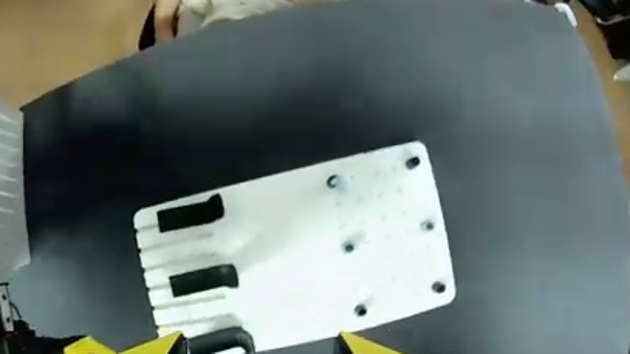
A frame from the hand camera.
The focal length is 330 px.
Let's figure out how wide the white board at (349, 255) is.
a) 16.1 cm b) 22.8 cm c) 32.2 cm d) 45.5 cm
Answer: a
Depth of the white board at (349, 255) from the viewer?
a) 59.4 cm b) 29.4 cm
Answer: b
